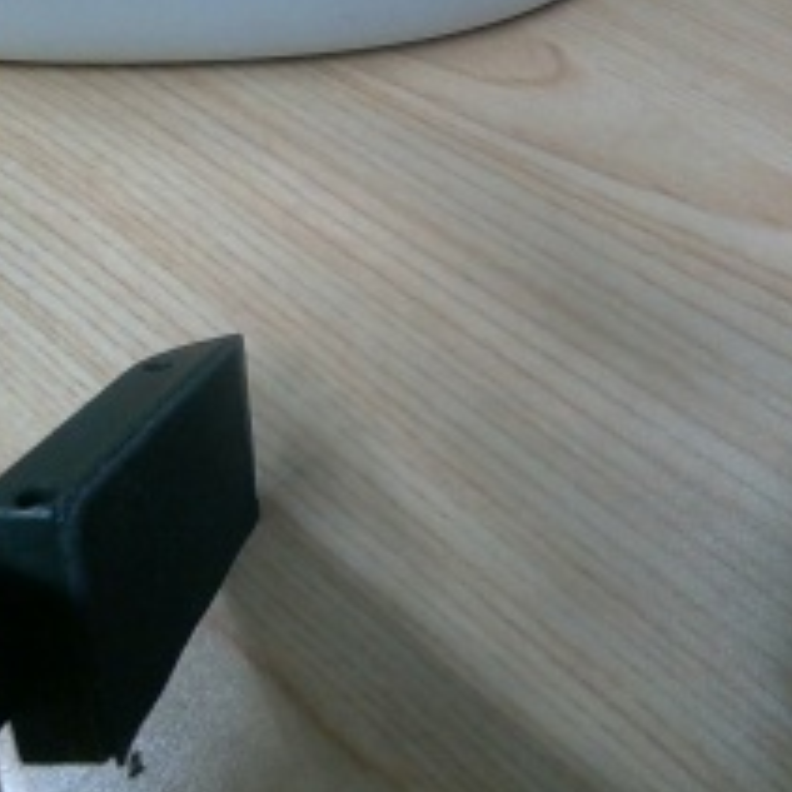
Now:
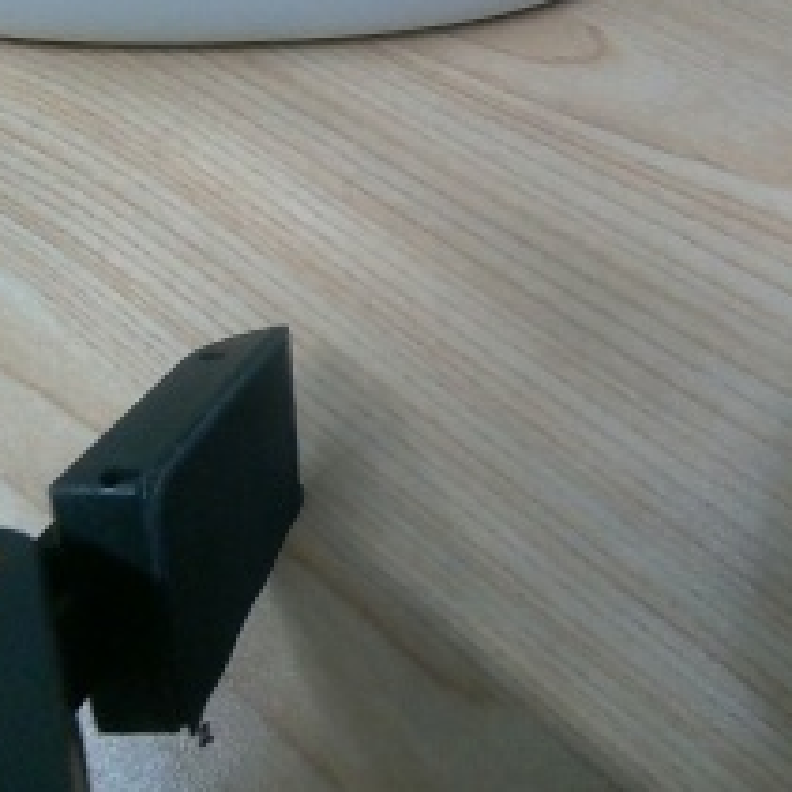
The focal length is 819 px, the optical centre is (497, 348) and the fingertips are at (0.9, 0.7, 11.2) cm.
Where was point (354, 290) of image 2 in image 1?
[292, 329]
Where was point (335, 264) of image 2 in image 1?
[273, 302]
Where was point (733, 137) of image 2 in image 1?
[696, 166]
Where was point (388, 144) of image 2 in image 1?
[332, 172]
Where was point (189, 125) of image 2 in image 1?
[124, 150]
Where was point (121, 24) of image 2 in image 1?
[54, 44]
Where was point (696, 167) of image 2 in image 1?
[655, 199]
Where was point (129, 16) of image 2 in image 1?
[62, 36]
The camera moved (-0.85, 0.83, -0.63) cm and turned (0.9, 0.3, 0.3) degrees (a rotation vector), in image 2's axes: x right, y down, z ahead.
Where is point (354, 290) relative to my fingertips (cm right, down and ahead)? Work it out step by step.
In image 1: (292, 329)
Lens distortion: small
Without the rotation = (292, 329) rotated by (-0.9, -0.3, -0.3) degrees = (287, 343)
Disparity in x = 287 - 354 = -67 px
Pixels from centre = 287 - 497 = -210 px
Depth = (focal length × move right - pixels from centre × move ahead) / disparity = (819 × (-0.85) - (-210) × (-0.63)) / (-67) = (-696.15 - 132.3) / (-67) = -828.45 / (-67) = 12.4 cm
Right of the camera = (x - centre x) × depth / focal length = (354 - 497) × 12.4 / 819 = -2.2 cm
Down from the camera = (y - centre y) × depth / focal length = (290 - 348) × 12.4 / 819 = -0.9 cm
Offset = (right, down, depth) - fingertips = (-2.2, -0.9, 12.4) - (0.9, 0.7, 11.2) = (-3.1, -1.6, 1.2) cm
Between the fingers? no
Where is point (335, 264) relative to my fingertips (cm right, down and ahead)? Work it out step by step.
In image 1: (273, 302)
Lens distortion: small
Without the rotation = (273, 302) rotated by (-0.9, -0.3, -0.3) degrees = (268, 316)
Disparity in x = 268 - 335 = -67 px
Pixels from centre = 268 - 497 = -229 px
Depth = (focal length × move right - pixels from centre × move ahead) / disparity = (819 × (-0.85) - (-229) × (-0.63)) / (-67) = (-696.15 - 144.27) / (-67) = -840.42 / (-67) = 12.5 cm
Right of the camera = (x - centre x) × depth / focal length = (335 - 497) × 12.5 / 819 = -2.5 cm
Down from the camera = (y - centre y) × depth / focal length = (264 - 348) × 12.5 / 819 = -1.3 cm
Offset = (right, down, depth) - fingertips = (-2.5, -1.3, 12.5) - (0.9, 0.7, 11.2) = (-3.4, -2.0, 1.3) cm
Between the fingers? no
